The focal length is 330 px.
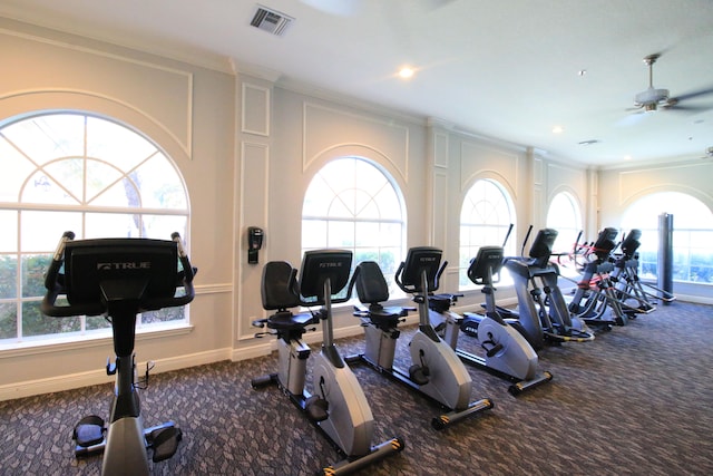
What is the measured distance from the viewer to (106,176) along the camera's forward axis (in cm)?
310

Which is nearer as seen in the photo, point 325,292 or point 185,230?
point 325,292

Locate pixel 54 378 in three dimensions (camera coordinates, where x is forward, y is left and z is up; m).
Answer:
(2.83, 2.57, -1.19)

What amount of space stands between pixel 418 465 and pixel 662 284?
24.6ft

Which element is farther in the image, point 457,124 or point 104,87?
point 457,124

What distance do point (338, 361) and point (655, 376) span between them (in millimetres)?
3386

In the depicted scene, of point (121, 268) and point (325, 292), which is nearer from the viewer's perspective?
point (121, 268)

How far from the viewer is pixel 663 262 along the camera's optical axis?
6727 millimetres

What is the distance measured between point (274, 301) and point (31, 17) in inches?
118

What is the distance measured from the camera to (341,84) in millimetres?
3967

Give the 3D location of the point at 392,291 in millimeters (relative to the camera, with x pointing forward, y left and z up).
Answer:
(5082, -553, -816)

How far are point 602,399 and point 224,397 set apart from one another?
3.23m

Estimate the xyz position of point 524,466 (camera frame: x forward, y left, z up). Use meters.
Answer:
(2.04, -1.03, -1.40)

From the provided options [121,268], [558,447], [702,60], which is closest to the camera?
[121,268]

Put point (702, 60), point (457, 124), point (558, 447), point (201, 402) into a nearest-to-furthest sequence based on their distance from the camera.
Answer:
point (558, 447) → point (201, 402) → point (702, 60) → point (457, 124)

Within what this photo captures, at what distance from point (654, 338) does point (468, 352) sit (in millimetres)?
2878

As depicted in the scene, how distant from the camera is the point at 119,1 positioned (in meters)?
2.54

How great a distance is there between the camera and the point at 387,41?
302 centimetres

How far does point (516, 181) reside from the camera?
21.5 ft

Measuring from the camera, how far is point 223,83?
3.52 meters

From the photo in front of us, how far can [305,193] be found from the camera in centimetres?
411

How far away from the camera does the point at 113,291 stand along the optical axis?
5.13ft

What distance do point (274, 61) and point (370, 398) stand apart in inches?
133
